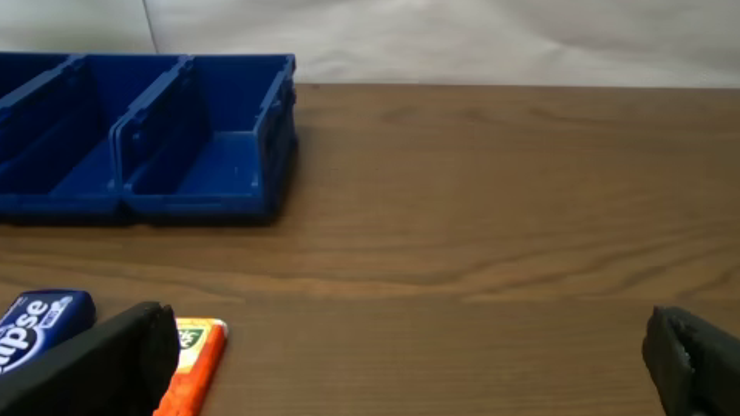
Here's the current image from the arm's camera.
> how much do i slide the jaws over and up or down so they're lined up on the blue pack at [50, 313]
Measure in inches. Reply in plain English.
Aiming the tool tip at the blue pack at [50, 313] without moving forward requires 8.0 in left and 5.2 in down.
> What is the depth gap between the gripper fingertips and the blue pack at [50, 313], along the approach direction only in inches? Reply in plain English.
Along the gripper's pointing direction, the blue pack at [50, 313] lies ahead of the fingertips by 4.9 in.
